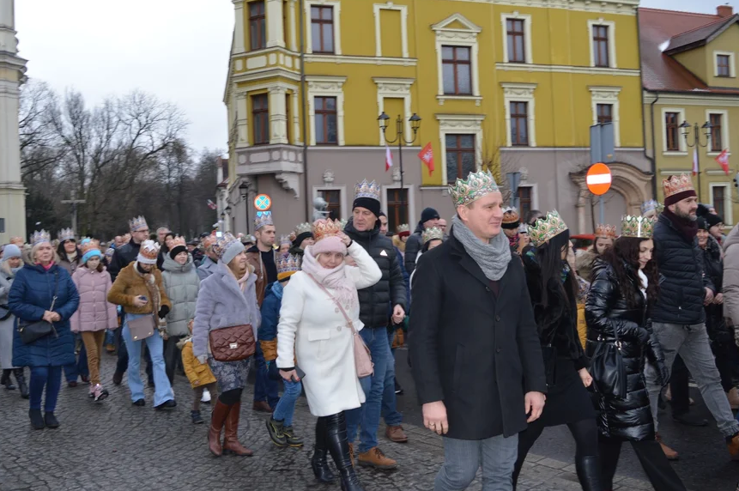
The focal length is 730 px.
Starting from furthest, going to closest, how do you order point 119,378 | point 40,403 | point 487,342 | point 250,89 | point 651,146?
point 651,146 > point 250,89 > point 119,378 > point 40,403 > point 487,342

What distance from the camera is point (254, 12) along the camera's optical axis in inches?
1161

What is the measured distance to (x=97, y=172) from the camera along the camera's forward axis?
200 feet

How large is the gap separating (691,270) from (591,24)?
3208 cm

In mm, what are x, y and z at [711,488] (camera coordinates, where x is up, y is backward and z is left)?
(-1796, -5488, -2526)

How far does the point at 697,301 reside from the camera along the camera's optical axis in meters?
6.05

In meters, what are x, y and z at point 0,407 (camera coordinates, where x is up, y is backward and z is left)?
(-2.08, -9.20, 4.75)

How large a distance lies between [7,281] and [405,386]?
5.86 metres

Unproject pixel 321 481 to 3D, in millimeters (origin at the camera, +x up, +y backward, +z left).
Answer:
(-1901, -5859, 389)

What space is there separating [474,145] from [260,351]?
26.2 metres

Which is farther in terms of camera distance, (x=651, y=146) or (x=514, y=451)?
(x=651, y=146)

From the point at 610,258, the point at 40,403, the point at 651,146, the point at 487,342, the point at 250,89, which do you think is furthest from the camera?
the point at 651,146

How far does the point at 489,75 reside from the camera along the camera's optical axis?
33334 mm

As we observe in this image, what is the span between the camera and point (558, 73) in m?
34.6

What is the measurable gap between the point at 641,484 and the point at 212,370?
3.75m

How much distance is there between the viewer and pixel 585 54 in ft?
115

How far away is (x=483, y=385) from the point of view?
3.89 metres

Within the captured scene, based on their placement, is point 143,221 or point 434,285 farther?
point 143,221

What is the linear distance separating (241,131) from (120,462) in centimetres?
2457

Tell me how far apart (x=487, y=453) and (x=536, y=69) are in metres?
32.4

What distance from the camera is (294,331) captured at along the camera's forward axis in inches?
217

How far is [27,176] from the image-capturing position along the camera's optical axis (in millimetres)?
66812
